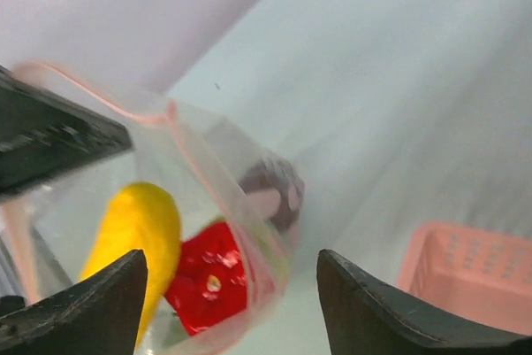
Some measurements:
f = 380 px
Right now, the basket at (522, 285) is 30.2 cm from the gripper tips.
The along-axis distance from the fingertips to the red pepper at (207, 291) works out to 2.9 cm.
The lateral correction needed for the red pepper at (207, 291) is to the left.
